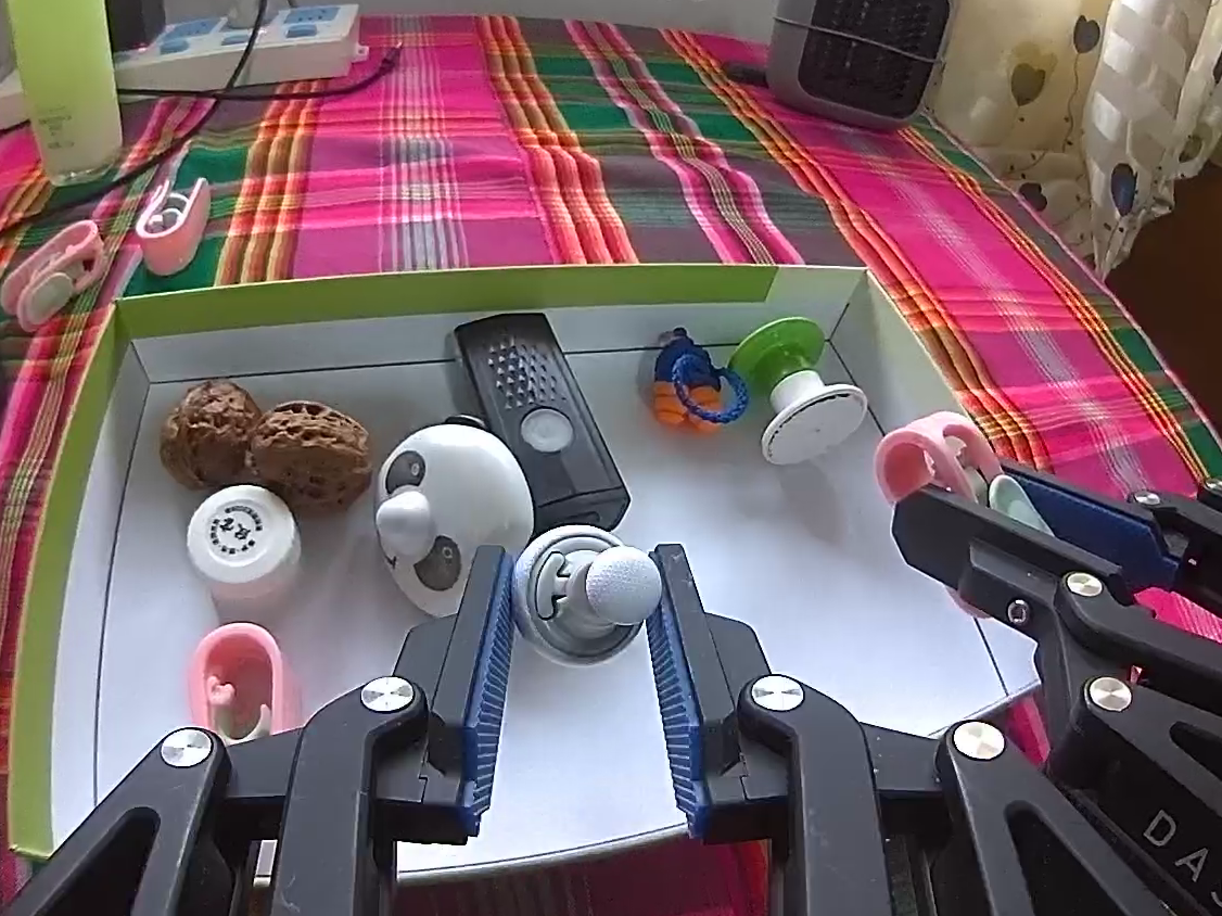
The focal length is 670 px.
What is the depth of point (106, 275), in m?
0.208
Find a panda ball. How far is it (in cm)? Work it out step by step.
Pixel: (454, 500)
Endpoints: (387, 565), (507, 449)
Size in pixels = sqrt((507 - 387)^2 + (565 - 449)^2) = 167 px
Actual size ≈ 3.8 cm
Distance = focal length * actual size / size in pixels = 670 * 3.8 / 167 = 15.2 cm
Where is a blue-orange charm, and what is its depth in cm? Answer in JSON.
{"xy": [692, 389], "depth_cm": 19.3}
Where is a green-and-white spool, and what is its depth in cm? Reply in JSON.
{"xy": [796, 381], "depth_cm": 18.1}
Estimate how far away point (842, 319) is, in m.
0.225
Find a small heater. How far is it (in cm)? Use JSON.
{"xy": [866, 28], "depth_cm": 34.3}
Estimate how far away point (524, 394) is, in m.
0.168
